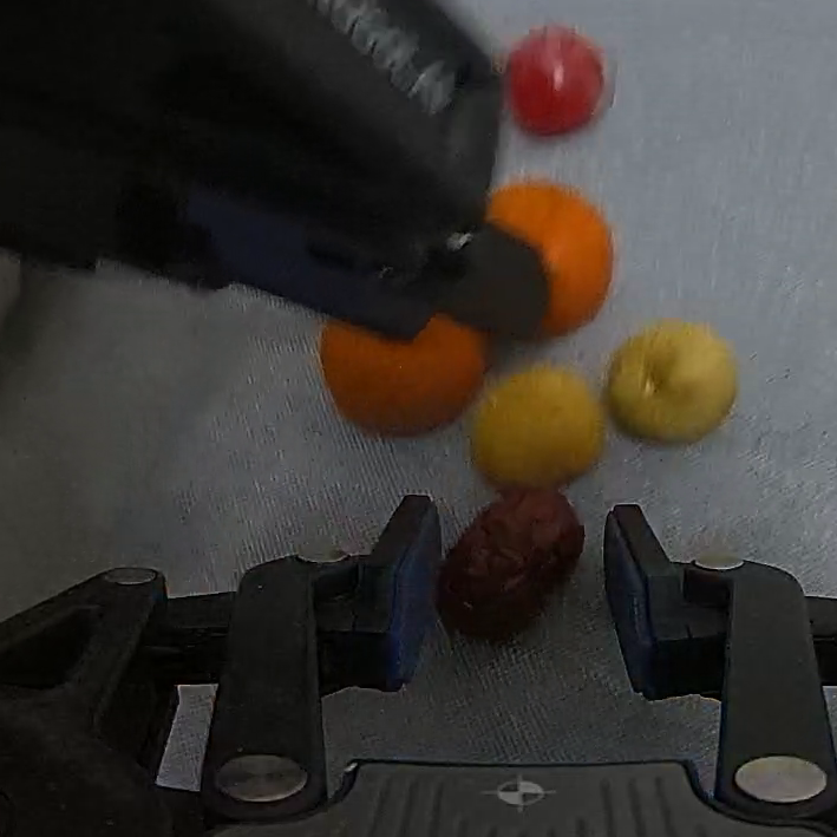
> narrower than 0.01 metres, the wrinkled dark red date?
No
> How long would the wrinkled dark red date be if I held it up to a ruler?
Maybe 0.035 metres.
